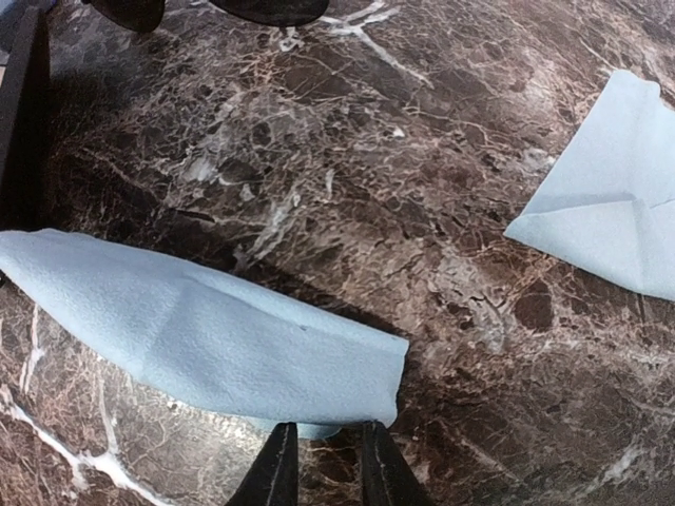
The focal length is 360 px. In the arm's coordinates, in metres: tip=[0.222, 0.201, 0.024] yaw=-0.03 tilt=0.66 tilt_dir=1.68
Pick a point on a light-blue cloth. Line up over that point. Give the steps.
Light-blue cloth: at (218, 342)
Where the gripper would land: (328, 437)
Offset right in the image ≈ -0.027 m
Offset up in the image ≈ 0.027 m
Image right, in the arm's axes = (cos(yaw), sin(yaw)) = (cos(-0.03), sin(-0.03)) = (1.000, -0.030)
Image up, in the arm's axes = (-sin(yaw), cos(yaw)) = (0.030, 1.000)
Move = offset right × image right + offset up × image up = -0.027 × (1.000, -0.030) + 0.027 × (0.030, 1.000) = (-0.026, 0.028) m
New position = tip + move = (0.222, 0.201) + (-0.026, 0.028) = (0.196, 0.229) m
Length of the move = √((-0.026)² + 0.028²) = 0.038 m
Lined up already (within 0.02 m)? 0.038 ≥ 0.02, so no
